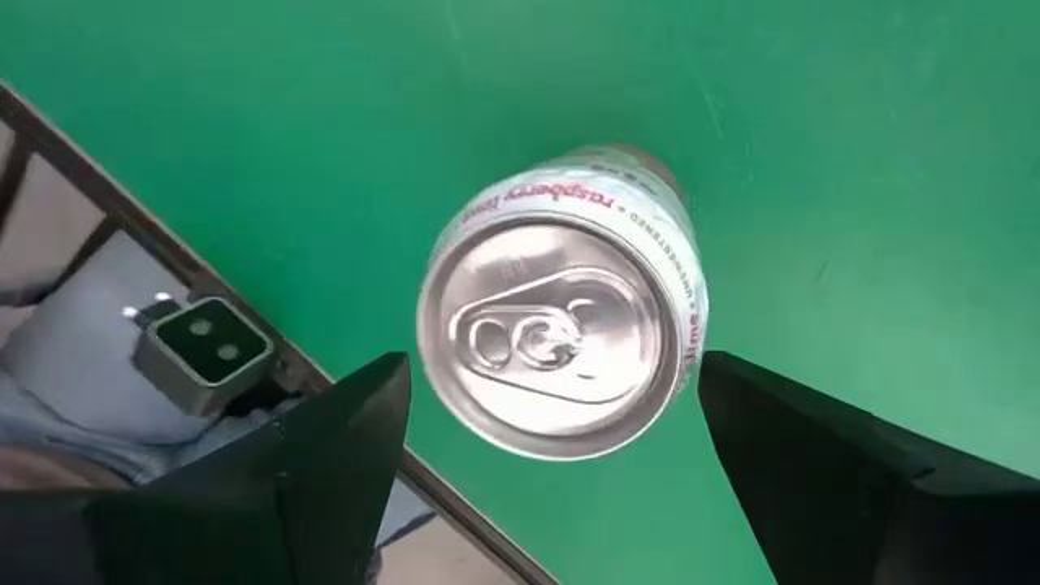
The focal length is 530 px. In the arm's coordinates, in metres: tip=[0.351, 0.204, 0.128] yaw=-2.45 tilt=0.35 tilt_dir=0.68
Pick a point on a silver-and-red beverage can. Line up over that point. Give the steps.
Silver-and-red beverage can: at (561, 317)
Where the gripper would land: (571, 374)
Error right in the image ≈ -0.003 m
Error up in the image ≈ 0.013 m
Image right, in the arm's axes = (cos(yaw), sin(yaw)) = (cos(-2.45), sin(-2.45)) = (-0.770, -0.638)
Image up, in the arm's axes = (-sin(yaw), cos(yaw)) = (0.638, -0.770)
Move = error right × image right + error up × image up = -0.003 × (-0.770, -0.638) + 0.013 × (0.638, -0.770) = (0.011, -0.008) m
Goal = tip + move = (0.351, 0.204) + (0.011, -0.008) = (0.362, 0.196) m
Length of the move = √(0.011² + (-0.008)²) = 0.014 m
Already lined up (within 0.02 m)? 0.014 < 0.02, so yes
